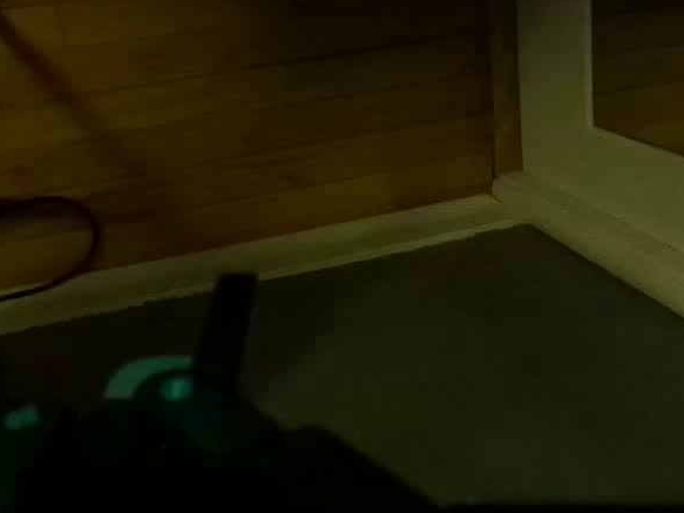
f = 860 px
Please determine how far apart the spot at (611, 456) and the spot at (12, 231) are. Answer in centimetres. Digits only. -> 79.7
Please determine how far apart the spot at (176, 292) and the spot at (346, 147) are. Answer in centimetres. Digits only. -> 31.2
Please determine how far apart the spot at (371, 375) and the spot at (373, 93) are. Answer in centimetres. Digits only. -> 45.2
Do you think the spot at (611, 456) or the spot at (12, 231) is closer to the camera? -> spot at (611, 456)
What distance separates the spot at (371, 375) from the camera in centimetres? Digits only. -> 91.2
